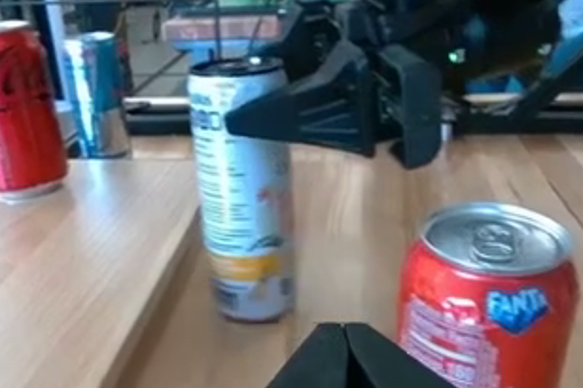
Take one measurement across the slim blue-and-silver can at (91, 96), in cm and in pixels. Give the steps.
True size ≈ 5.3 cm
Endpoints: (69, 99), (121, 93)
Size in the image = √((121 - 69)² + (99 - 93)²) = 52 px
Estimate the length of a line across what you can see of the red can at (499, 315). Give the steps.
True size ≈ 6.1 cm
Endpoints: (400, 292), (571, 333)
Size in the image = √((571 - 400)² + (333 - 292)²) = 176 px
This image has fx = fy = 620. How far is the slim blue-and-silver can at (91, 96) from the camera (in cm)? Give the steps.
Distance = focal length × true size / size in the image = 620 × 5.3 / 52 = 63.2 cm
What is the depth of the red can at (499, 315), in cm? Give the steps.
Distance = focal length × true size / size in the image = 620 × 6.1 / 176 = 21.5 cm
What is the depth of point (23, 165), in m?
0.462
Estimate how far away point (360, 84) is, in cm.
30.7
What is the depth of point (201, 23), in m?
1.746
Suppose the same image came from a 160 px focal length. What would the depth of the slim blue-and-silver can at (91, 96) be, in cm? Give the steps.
Distance = focal length × true size / size in the image = 160 × 5.3 / 52 = 16.3 cm
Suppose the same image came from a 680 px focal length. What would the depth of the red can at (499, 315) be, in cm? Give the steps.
Distance = focal length × true size / size in the image = 680 × 6.1 / 176 = 23.6 cm
